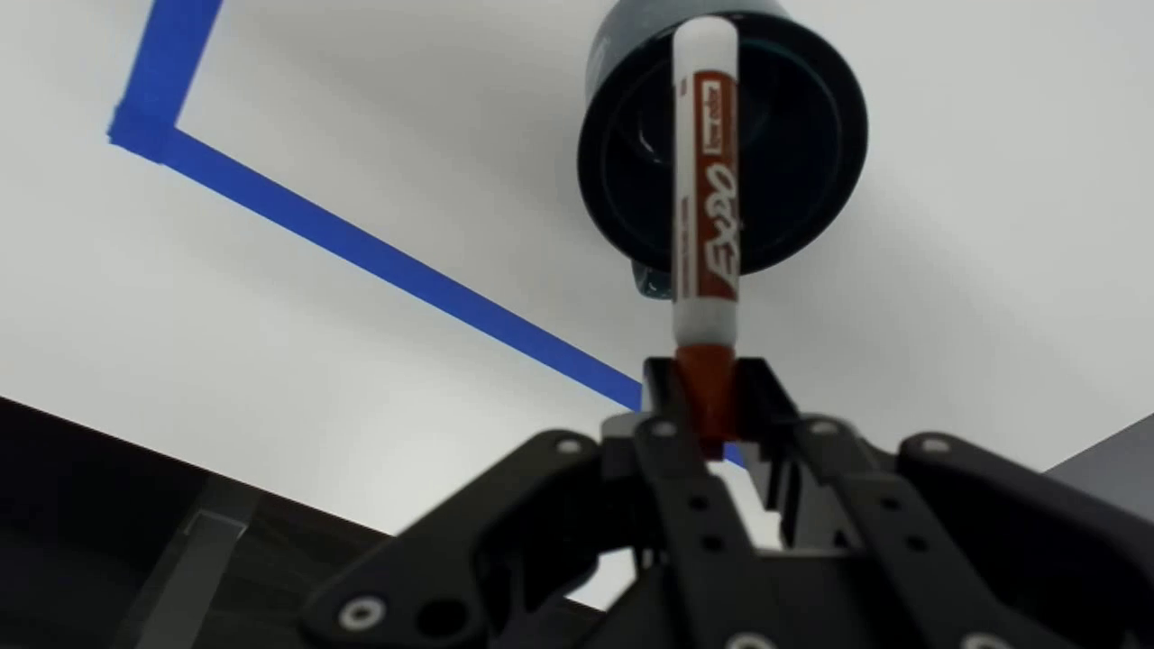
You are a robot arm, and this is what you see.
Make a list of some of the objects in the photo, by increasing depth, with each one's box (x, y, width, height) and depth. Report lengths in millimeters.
dark teal mug: [578, 0, 289, 297]; 254 mm
blue tape: [108, 0, 533, 410]; 295 mm

